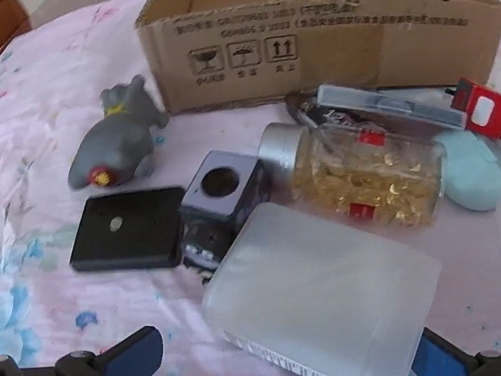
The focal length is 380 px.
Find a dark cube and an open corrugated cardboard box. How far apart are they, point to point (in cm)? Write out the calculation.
Dark cube: pixel (222, 194), depth ≈ 15.9 cm
Open corrugated cardboard box: pixel (326, 36), depth ≈ 21.5 cm
Offset in the image plane ≈ 12.2 cm
Depth offset = 21.5 − 15.9 = 5.6 cm
Straight-line distance = √(offset in the image plane² + depth offset²) = √(12.2² + 5.6²) = 13.4 cm
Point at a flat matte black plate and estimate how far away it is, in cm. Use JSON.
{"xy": [127, 235], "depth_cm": 19.8}
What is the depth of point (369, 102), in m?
0.203
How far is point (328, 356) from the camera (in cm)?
13.1
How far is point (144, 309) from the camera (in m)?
0.185
